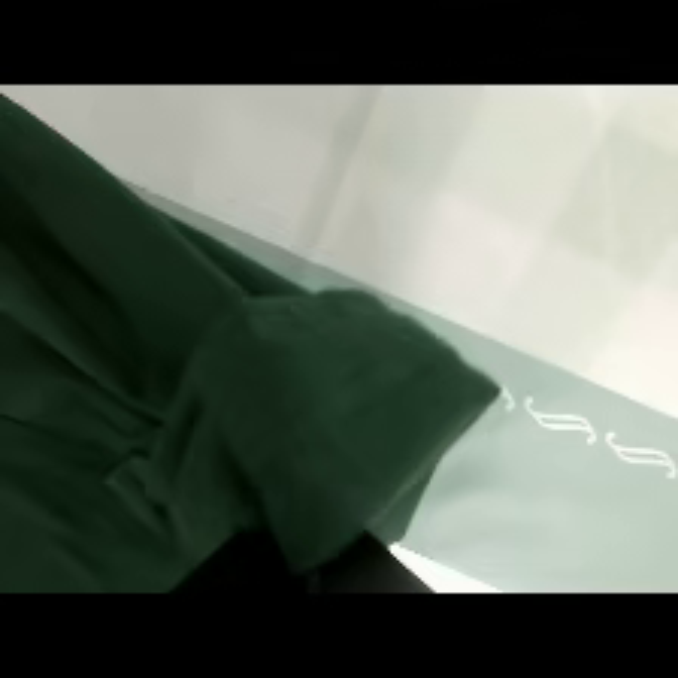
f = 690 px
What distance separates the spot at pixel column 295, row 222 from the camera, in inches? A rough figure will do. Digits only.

10

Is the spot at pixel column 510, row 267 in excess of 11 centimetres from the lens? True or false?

true

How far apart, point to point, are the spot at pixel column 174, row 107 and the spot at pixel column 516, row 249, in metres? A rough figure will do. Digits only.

0.13

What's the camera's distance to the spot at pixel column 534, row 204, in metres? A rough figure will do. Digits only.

0.24

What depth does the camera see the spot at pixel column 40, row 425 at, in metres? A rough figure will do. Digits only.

0.27

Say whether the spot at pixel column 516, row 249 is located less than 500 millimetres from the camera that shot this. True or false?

true

